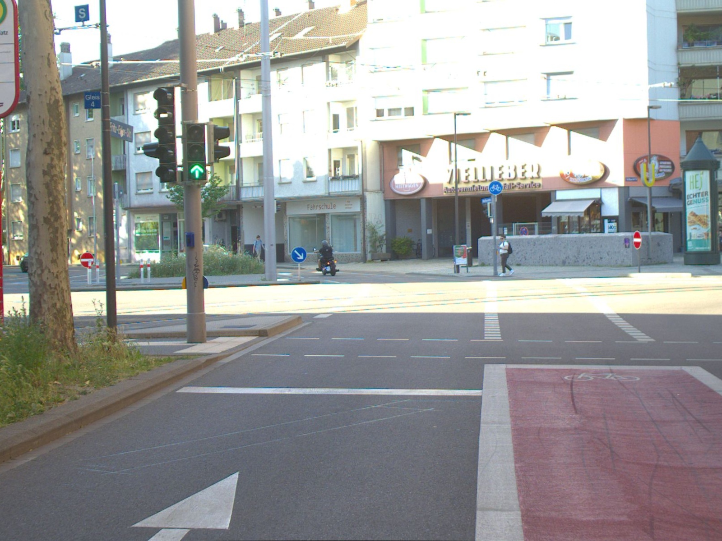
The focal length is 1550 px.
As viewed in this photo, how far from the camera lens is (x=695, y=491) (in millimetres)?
9366

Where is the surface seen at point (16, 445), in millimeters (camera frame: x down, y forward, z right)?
(1203, 10640, -2376)

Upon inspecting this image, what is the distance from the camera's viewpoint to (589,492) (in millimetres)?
9285

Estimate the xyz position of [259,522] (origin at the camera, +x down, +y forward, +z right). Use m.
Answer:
(1.35, 8.30, -0.55)

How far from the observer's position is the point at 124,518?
8.47m

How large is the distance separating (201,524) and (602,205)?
7101 centimetres

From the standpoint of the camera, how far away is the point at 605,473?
1008cm

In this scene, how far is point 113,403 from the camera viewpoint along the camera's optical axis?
43.6ft

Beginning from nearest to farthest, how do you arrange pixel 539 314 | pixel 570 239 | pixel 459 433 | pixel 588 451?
pixel 588 451
pixel 459 433
pixel 539 314
pixel 570 239

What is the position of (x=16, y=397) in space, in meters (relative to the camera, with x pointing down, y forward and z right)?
(0.97, 11.85, -2.65)

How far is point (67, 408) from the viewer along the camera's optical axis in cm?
1271

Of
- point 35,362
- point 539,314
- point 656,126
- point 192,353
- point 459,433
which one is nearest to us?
point 459,433

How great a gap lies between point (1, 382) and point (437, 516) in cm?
504

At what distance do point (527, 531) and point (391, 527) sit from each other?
0.72m

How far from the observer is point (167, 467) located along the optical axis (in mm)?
10230

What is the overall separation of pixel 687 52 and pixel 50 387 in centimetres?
6959

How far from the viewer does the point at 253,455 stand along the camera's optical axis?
1089 centimetres

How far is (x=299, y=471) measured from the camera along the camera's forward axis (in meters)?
10.1

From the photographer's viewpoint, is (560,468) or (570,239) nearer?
(560,468)

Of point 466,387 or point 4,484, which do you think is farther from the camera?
point 466,387

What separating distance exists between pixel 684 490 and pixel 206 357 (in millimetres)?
9334

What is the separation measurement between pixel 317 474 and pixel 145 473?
1.11 m

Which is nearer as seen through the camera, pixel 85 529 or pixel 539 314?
pixel 85 529
